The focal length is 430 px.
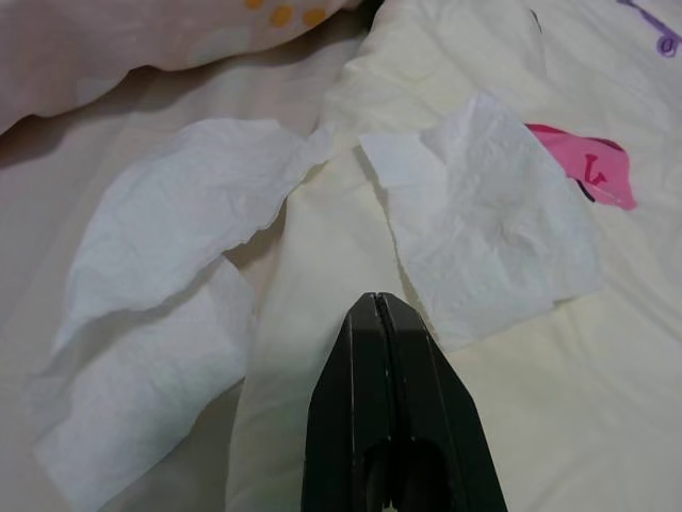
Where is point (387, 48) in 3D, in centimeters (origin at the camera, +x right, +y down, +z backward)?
(2.4, -11.0, -22.8)

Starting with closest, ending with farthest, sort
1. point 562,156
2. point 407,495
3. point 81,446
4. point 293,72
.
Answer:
point 407,495
point 81,446
point 562,156
point 293,72

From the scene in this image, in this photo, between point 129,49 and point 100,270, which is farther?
point 129,49

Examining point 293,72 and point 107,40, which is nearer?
point 107,40

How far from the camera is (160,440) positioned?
0.146 metres

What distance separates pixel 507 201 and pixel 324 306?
0.078 m

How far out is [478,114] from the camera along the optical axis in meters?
0.181

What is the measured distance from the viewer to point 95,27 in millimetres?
184

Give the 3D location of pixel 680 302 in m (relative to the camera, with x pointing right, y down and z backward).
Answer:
(0.141, 0.020, -0.179)

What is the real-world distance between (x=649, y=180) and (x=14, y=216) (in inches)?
12.44

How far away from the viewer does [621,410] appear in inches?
5.37

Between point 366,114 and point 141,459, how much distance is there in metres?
0.161

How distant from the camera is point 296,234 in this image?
154mm

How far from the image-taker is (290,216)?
161 mm

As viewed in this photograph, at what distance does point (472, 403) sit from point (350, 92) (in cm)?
17.7

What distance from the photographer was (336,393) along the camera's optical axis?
72 mm

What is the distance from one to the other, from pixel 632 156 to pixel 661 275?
88 mm

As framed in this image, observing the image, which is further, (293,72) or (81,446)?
(293,72)

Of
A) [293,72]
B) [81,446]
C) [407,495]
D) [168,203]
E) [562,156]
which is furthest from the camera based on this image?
[293,72]

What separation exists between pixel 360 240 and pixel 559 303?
0.075 m

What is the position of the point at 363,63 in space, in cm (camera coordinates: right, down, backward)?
(1.2, -10.0, -22.5)

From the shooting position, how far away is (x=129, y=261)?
16.4 cm

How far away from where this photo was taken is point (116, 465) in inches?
5.64
